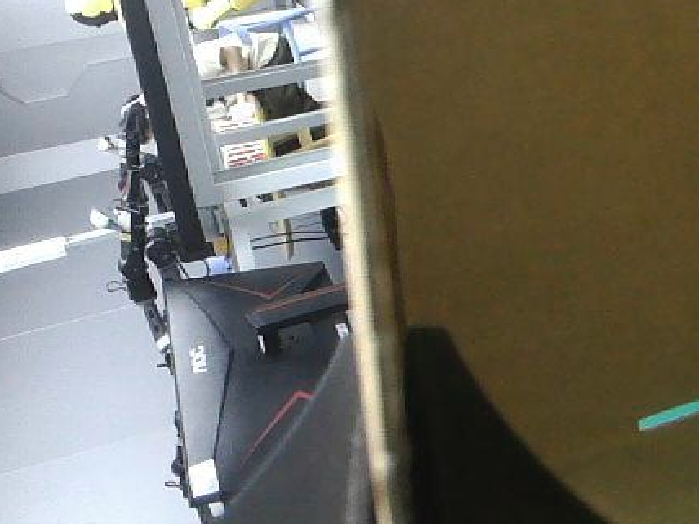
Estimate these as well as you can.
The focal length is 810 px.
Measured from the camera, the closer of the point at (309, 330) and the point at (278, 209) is the point at (309, 330).
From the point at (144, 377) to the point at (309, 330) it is 7 feet.
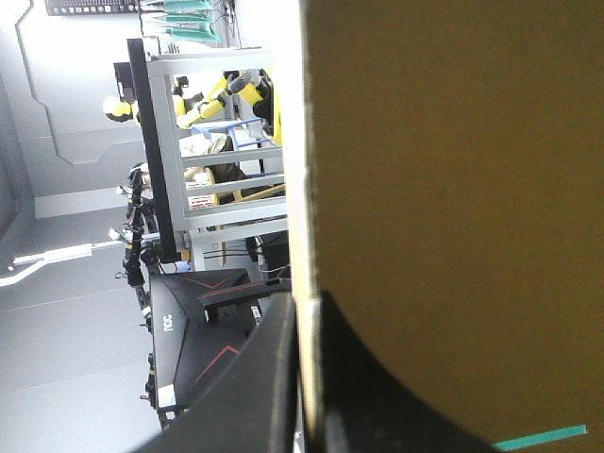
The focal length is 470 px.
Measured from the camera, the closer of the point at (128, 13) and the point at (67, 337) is the point at (67, 337).
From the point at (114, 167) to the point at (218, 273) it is 12 feet.
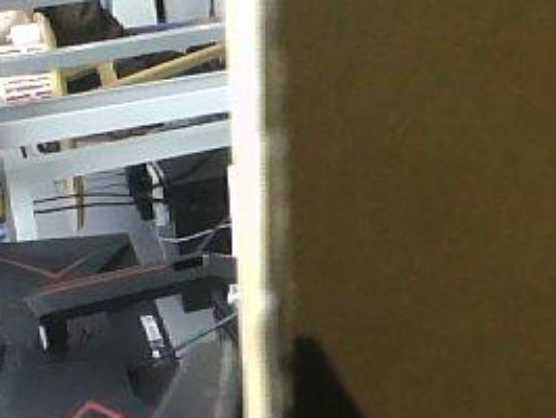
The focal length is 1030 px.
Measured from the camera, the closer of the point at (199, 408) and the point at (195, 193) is the point at (199, 408).
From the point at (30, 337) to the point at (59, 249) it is 1 foot.
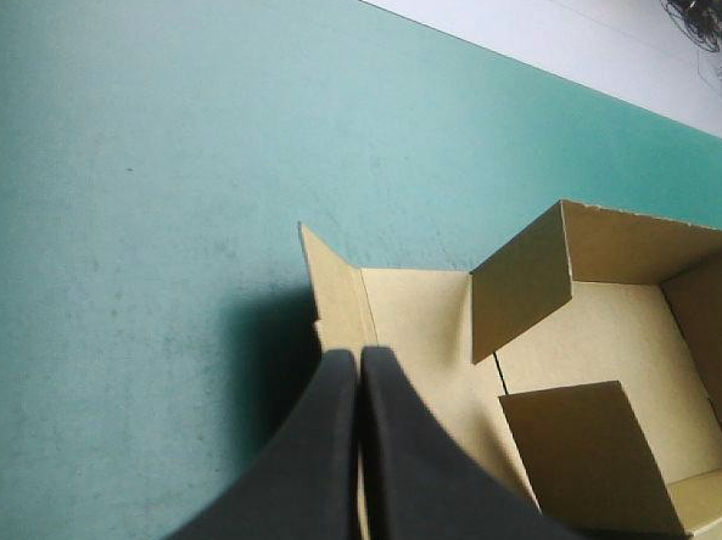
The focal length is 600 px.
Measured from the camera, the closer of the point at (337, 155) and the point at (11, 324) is the point at (11, 324).
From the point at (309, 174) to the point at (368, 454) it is 1 foot.
